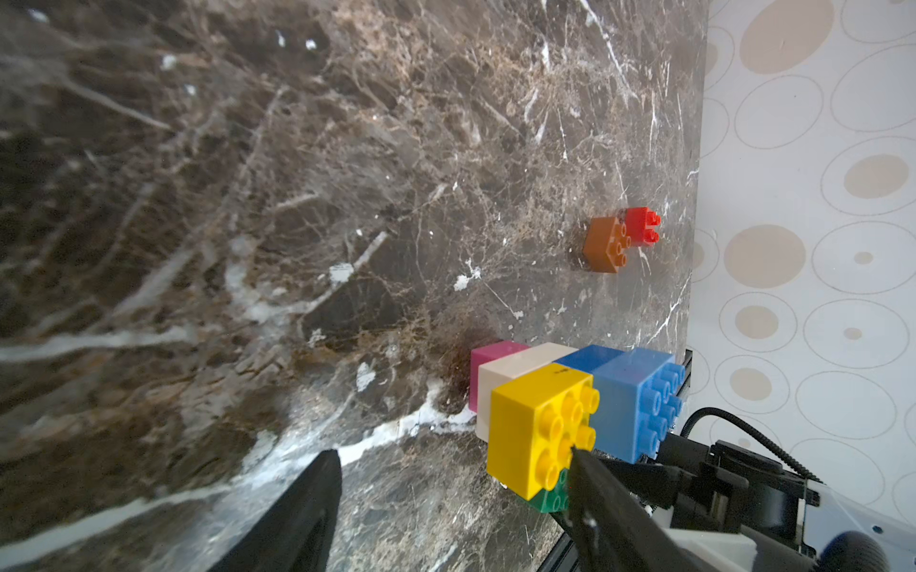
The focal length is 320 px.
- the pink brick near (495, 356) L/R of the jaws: right
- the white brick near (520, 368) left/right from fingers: 1.2 in right
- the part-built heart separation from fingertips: 1.7 in
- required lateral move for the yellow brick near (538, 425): right
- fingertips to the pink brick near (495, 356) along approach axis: 2.5 in
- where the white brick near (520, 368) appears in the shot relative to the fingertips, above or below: above
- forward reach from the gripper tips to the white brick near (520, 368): 1.9 in
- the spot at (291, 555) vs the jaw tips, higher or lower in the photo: lower
